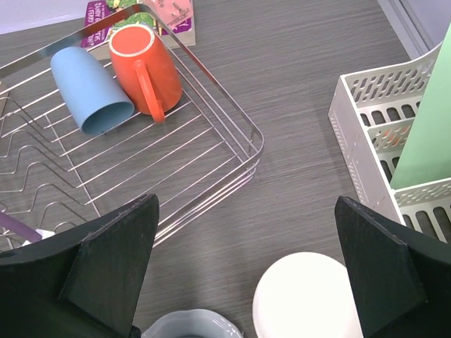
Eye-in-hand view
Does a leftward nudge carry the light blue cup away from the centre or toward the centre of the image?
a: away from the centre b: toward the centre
a
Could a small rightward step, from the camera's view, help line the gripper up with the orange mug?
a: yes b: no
b
